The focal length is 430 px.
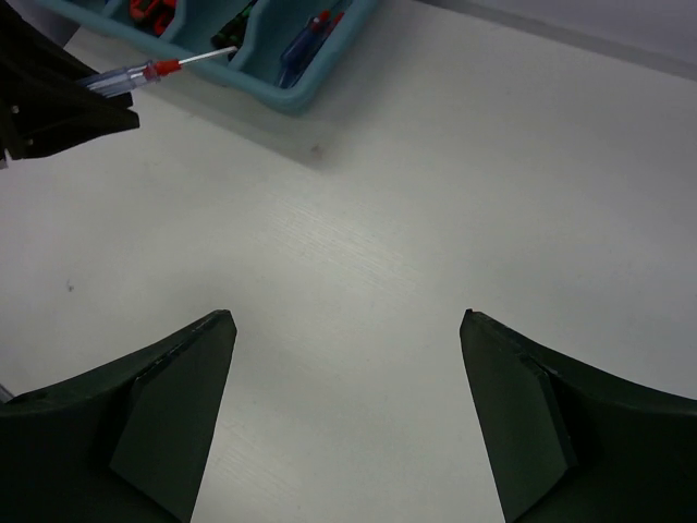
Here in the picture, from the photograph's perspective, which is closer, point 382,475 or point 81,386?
point 81,386

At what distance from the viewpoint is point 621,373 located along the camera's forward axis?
0.40 m

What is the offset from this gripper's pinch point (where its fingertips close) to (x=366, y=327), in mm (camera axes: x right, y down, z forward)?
(23, 51, 307)

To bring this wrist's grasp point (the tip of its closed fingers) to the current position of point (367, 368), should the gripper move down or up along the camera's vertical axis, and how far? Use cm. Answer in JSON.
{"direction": "down", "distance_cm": 9.2}

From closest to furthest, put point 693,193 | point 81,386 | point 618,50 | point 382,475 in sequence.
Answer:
point 81,386
point 382,475
point 693,193
point 618,50

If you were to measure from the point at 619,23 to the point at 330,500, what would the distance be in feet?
2.00

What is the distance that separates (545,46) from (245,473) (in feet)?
1.96

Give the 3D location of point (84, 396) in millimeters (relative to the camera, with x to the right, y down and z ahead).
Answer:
(-45, 24, 74)

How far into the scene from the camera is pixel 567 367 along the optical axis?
9.0 centimetres

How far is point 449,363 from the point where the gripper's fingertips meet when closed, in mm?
313

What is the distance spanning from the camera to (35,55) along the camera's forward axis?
0.877 feet

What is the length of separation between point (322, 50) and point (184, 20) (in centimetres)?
23.8

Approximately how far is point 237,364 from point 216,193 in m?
0.21

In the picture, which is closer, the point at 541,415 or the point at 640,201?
the point at 541,415

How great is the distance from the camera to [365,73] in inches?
21.78

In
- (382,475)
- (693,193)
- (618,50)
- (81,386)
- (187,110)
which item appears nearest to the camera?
(81,386)

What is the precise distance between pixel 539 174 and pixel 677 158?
0.14 metres

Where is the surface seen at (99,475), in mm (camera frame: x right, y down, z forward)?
(-41, 36, 70)

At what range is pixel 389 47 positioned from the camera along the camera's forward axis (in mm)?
559

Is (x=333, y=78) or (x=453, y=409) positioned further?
(x=333, y=78)

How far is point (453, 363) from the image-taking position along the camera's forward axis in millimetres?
431

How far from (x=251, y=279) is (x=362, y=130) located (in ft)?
0.74

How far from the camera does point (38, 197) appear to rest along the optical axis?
0.59 meters

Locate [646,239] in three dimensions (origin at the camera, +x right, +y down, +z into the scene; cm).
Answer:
(30.8, -2.1, 43.3)

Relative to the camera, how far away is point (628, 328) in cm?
41.2

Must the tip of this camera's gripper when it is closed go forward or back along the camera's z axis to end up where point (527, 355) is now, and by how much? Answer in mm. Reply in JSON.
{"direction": "back", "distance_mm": 52}

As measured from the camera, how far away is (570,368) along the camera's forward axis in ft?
0.29
